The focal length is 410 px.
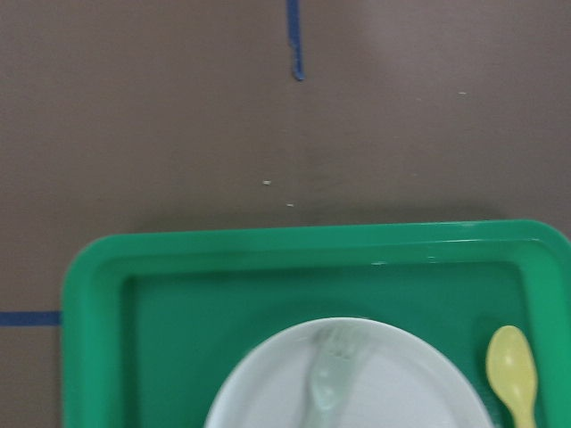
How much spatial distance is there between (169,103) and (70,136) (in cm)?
7.5

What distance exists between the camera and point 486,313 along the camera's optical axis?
0.291 m

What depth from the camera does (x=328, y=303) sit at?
0.946ft

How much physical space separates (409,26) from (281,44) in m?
0.103

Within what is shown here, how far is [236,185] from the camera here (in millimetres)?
302

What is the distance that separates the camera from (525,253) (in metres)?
0.283

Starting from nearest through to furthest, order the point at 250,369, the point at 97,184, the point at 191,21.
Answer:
the point at 250,369, the point at 97,184, the point at 191,21

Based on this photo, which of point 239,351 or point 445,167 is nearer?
point 239,351

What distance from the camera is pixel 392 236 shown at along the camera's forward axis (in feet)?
0.870

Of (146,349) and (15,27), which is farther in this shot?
(15,27)

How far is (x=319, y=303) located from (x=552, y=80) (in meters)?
0.253

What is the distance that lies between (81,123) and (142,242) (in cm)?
11.3

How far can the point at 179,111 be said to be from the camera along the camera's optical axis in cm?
30.9

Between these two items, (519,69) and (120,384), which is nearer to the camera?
(120,384)

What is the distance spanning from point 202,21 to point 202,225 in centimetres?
16.0

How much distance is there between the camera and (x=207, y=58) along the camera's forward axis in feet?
1.039

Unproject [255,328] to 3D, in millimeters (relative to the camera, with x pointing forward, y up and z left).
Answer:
(284, -77, 20)

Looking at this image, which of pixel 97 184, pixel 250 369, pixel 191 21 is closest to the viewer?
pixel 250 369

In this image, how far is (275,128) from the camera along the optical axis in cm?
31.0

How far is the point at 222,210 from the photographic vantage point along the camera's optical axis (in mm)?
299

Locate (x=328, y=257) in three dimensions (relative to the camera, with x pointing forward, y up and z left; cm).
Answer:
(27.7, -2.8, -2.9)

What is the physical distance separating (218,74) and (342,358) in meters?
0.224

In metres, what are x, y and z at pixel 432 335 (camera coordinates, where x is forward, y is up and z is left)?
(0.287, -0.083, -0.102)
